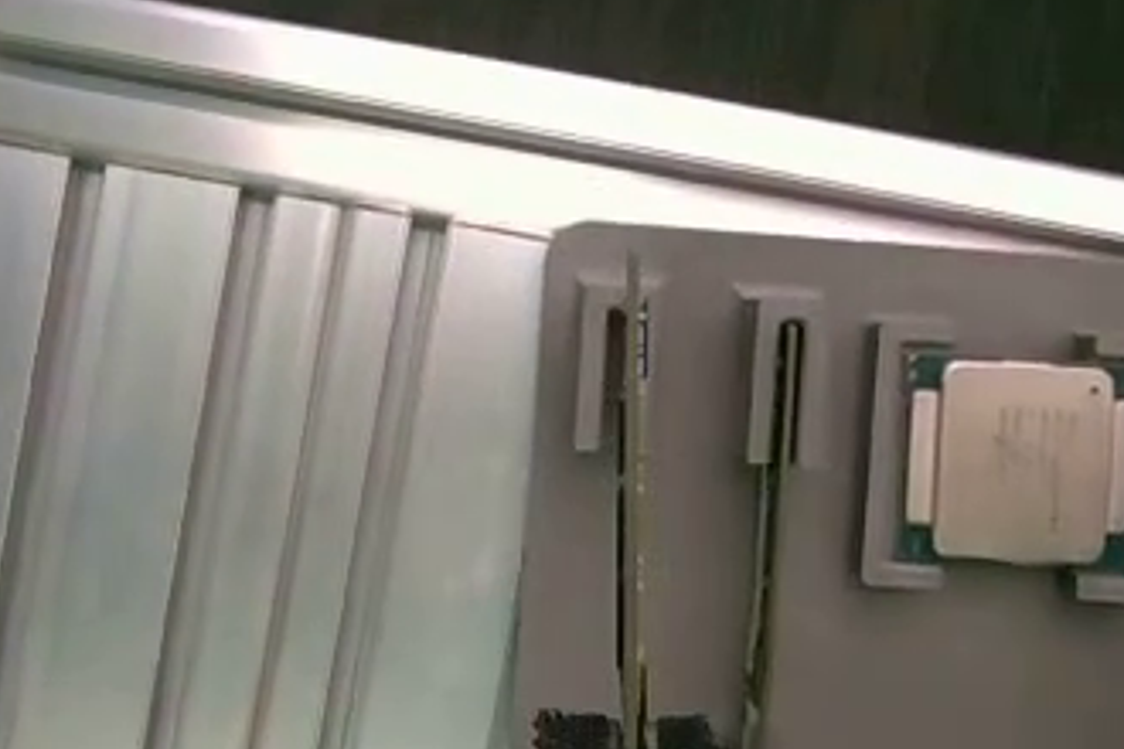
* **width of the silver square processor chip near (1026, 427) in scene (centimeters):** 3.7
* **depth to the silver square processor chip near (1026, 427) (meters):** 0.285
